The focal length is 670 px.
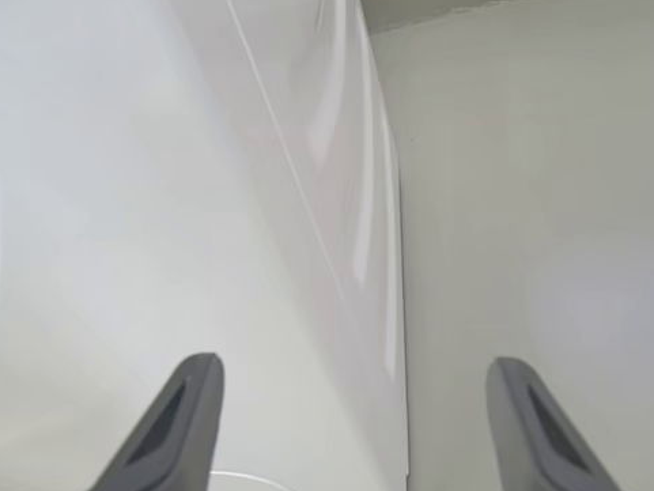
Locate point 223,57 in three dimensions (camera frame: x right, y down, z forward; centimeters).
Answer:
(-3.4, -6.1, 21.7)

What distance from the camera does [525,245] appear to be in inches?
23.33

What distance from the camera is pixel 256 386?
303mm

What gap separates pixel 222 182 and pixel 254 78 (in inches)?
1.73

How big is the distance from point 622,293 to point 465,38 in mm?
474

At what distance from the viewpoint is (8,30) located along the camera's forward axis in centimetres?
19.2

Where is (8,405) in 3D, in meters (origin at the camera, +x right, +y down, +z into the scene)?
(-0.157, 0.080, 0.323)

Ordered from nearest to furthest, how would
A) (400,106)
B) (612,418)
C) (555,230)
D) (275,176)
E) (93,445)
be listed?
(275,176) < (93,445) < (612,418) < (555,230) < (400,106)

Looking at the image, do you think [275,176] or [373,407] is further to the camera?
[373,407]

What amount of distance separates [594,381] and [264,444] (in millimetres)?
266

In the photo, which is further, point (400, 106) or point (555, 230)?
point (400, 106)

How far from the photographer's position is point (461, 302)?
1.847 ft

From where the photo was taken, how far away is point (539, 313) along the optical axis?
53.5cm

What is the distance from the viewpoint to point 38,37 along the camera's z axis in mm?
192

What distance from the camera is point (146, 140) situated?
0.706 ft

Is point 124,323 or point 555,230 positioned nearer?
point 124,323

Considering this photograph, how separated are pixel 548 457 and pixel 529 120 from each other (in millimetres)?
684

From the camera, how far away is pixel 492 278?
0.573 m

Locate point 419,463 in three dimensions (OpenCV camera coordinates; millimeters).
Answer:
(66, 157, 467)

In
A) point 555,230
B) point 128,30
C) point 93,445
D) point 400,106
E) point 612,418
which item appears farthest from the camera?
point 400,106

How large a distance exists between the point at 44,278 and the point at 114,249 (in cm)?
3.6

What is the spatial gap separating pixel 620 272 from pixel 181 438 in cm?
52.8

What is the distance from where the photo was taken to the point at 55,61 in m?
0.197
